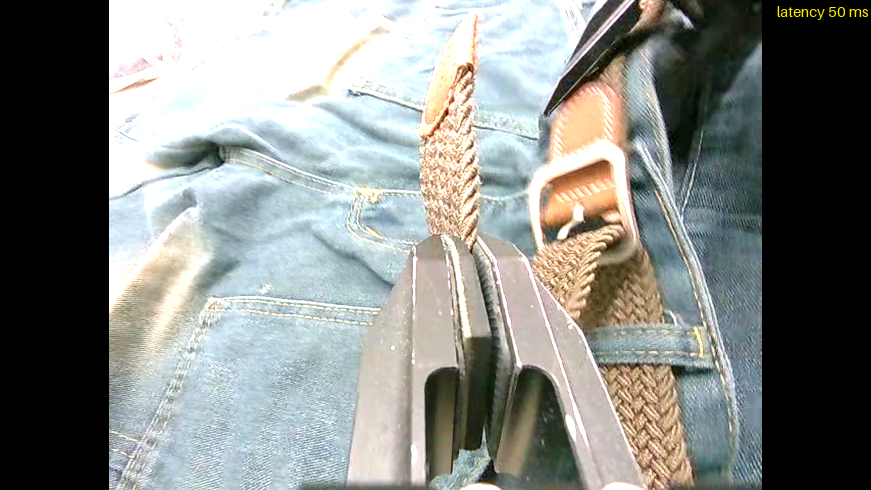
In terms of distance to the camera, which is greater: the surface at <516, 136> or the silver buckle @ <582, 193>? the surface at <516, 136>
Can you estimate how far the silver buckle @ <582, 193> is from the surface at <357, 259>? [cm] 12.8 centimetres
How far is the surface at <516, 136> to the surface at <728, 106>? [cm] 10.8 centimetres
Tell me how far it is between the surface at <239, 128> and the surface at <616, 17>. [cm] 24.7 centimetres
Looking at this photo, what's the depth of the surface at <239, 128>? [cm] 28.6 centimetres
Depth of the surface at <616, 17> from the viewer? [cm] 16.5 centimetres
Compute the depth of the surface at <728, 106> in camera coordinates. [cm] 20.0 centimetres
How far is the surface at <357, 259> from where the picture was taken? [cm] 22.5 centimetres
